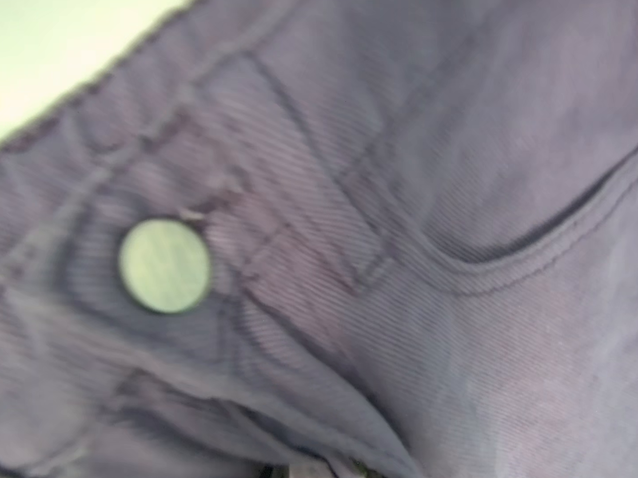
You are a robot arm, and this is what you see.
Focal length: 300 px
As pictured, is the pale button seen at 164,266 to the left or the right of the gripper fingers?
left
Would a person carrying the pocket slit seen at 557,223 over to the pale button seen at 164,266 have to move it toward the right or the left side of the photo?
left
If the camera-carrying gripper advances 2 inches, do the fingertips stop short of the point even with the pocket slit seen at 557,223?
nope
